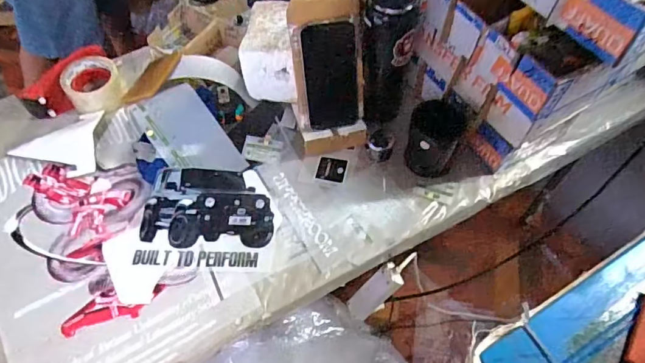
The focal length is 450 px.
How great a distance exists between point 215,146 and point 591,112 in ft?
2.155

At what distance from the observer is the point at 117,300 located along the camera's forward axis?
0.649 metres

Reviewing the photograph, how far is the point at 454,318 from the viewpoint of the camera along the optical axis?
1.403 meters

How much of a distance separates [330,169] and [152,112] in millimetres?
306

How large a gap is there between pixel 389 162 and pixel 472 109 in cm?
15.9

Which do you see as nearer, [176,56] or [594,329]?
[594,329]

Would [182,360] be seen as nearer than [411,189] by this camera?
Yes

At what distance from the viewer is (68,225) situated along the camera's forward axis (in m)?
0.722

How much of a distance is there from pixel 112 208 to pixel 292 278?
0.323 m

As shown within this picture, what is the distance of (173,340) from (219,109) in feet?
1.291

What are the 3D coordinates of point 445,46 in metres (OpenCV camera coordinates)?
(0.193, -0.212, 0.710)

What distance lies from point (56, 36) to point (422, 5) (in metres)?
1.239

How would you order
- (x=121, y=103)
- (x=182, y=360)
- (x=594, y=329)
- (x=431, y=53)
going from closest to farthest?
(x=594, y=329)
(x=182, y=360)
(x=431, y=53)
(x=121, y=103)

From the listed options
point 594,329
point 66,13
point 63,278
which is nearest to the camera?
point 594,329

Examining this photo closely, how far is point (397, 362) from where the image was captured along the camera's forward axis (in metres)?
0.798

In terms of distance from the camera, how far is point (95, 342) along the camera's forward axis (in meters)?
0.616

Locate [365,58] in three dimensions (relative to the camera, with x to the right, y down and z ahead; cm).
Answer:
(6.6, -19.0, 69.7)

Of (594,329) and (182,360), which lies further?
(182,360)

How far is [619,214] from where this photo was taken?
108.7 centimetres

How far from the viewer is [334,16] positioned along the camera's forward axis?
0.638m

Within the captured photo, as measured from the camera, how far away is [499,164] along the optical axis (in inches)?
28.77

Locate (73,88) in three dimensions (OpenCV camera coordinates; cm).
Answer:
(-45.7, -17.0, 83.0)

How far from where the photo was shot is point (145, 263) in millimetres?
681
